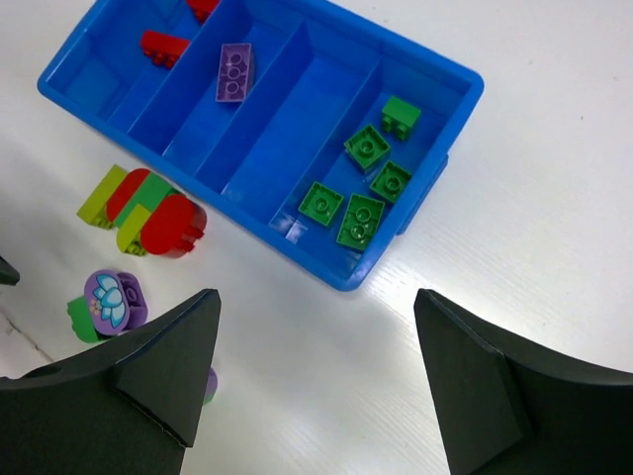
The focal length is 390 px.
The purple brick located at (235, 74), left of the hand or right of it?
left
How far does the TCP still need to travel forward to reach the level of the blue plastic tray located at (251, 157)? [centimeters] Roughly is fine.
24 centimeters
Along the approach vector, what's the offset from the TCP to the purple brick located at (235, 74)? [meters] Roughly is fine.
0.31 meters
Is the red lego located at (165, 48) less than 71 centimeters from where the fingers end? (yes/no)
yes
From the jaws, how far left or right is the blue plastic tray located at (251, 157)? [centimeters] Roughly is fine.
7 centimeters left
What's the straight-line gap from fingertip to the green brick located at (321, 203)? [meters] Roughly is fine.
0.22 meters
